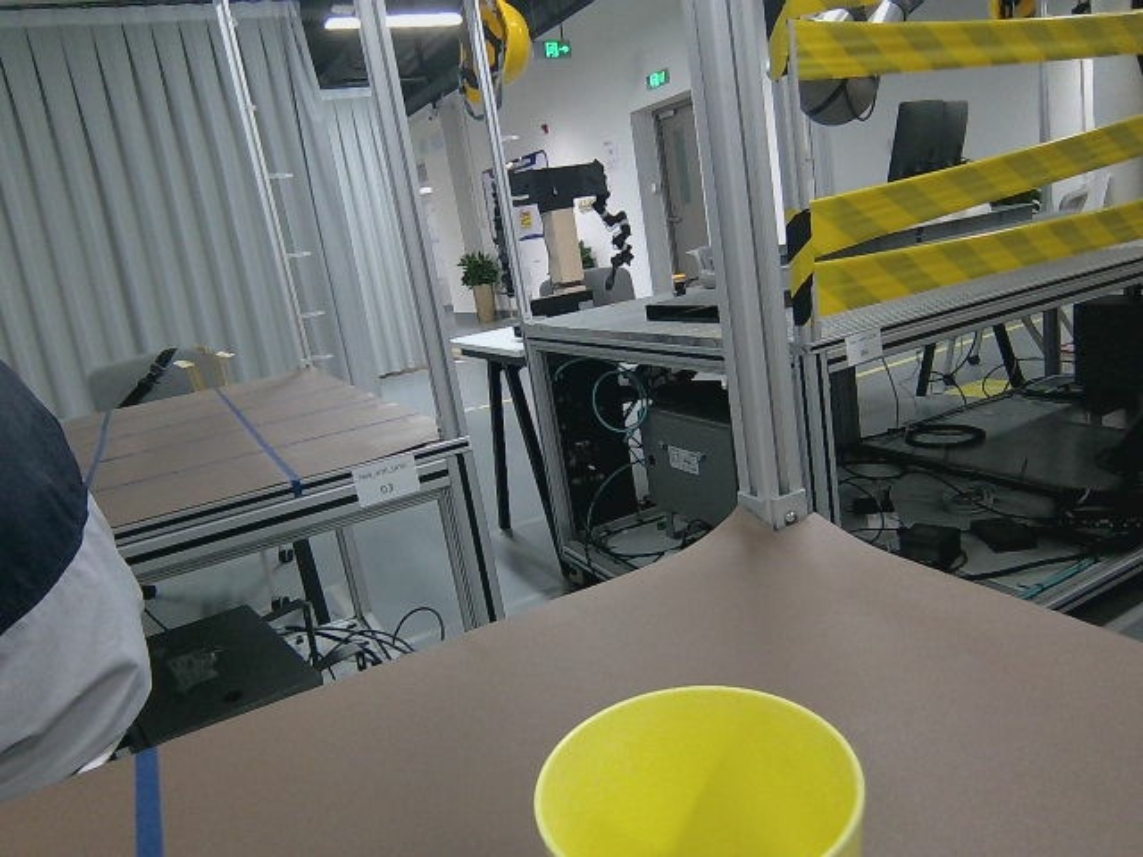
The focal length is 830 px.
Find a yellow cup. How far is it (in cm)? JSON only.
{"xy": [697, 772], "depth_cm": 23.9}
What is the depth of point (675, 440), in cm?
229.9
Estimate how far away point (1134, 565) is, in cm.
191.3
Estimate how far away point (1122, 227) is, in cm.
177.6
